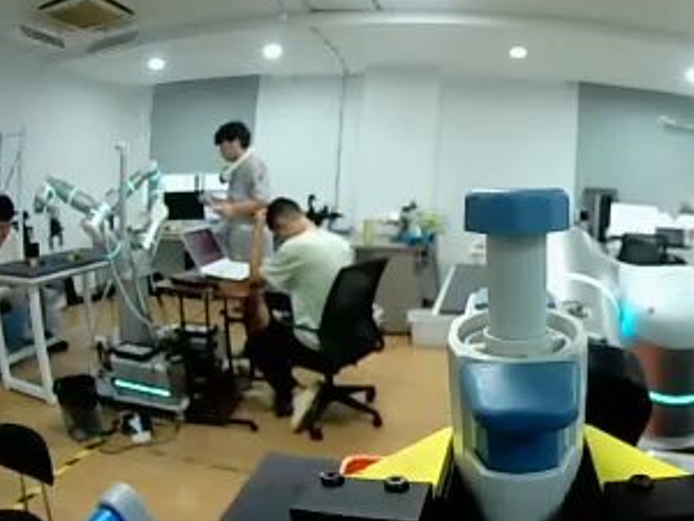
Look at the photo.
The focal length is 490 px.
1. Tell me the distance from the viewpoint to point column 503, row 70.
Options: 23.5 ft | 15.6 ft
15.6 ft
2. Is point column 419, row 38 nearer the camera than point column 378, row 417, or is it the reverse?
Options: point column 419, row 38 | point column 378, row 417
point column 378, row 417
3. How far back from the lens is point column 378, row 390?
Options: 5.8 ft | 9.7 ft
9.7 ft
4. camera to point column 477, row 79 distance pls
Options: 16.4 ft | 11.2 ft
16.4 ft
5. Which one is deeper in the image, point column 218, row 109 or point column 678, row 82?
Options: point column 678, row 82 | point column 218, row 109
point column 218, row 109
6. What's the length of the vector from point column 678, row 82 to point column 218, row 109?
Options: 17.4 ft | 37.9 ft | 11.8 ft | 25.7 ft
17.4 ft
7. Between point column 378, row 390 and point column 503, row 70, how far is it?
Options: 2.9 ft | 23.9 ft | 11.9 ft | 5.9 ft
11.9 ft
